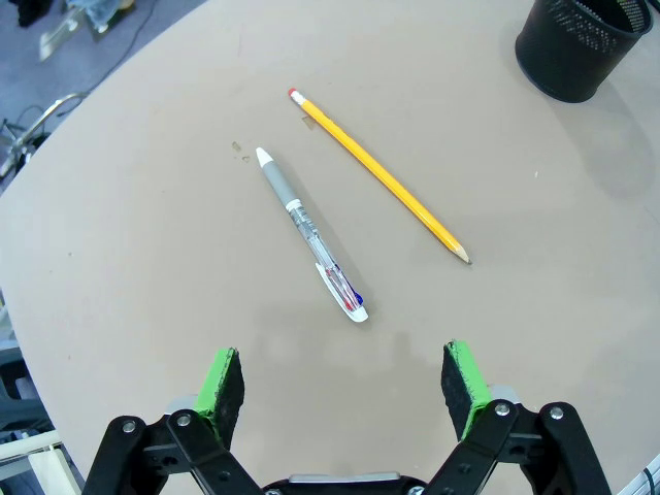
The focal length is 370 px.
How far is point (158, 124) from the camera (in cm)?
28.4
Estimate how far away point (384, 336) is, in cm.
23.8
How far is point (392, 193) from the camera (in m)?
0.25
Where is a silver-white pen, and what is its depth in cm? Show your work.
Location: (310, 237)
Edges: (255, 151), (362, 321)
Apparent size = sqrt((362 - 255)**2 + (321 - 151)**2) = 201 px
Real size ~ 14.2 cm
Depth = focal length * real size / apparent size = 370 * 14.2 / 201 = 26.1 cm
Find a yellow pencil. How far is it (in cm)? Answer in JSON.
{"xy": [377, 174], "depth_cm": 24.6}
